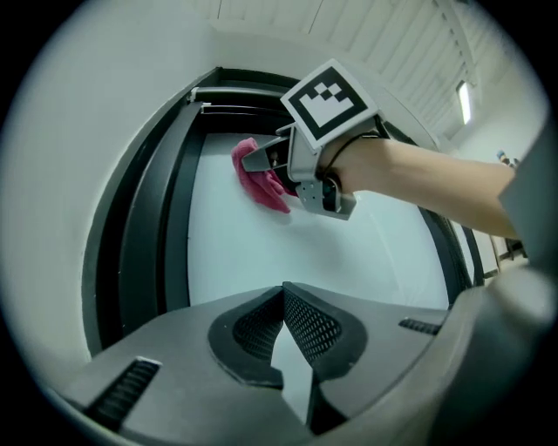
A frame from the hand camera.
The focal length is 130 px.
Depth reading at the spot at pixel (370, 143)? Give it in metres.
0.100
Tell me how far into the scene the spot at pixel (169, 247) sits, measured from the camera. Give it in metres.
0.109
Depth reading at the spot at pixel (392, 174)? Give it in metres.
0.098
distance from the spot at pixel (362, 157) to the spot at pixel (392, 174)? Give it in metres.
0.034
